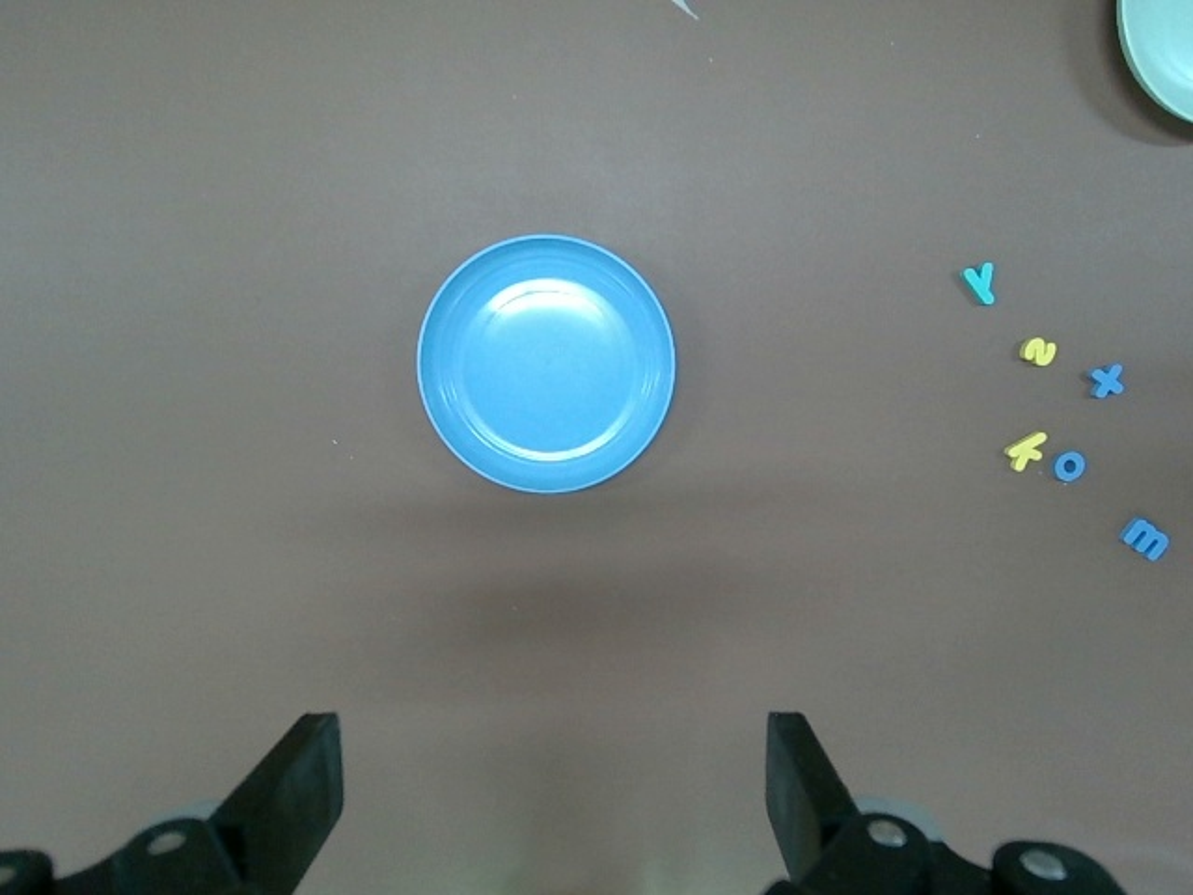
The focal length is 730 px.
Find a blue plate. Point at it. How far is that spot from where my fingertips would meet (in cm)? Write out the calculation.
Where the fingertips would meet: pixel (557, 728), depth ≈ 16.4 cm
Blue plate: pixel (545, 344), depth ≈ 56.8 cm
Forward = object depth − fingertip depth = 56.8 − 16.4 = 40.4 cm
Right of the fingertips ≈ -3.4 cm
Down from the fingertips ≈ -15.0 cm
Straight-line distance = √(forward² + right² + down²) = √(40.4² + (-3.4)² + (-15.0)²) = 43.2 cm
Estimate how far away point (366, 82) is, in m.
0.539
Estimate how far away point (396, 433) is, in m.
0.585
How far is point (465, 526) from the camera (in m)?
0.599
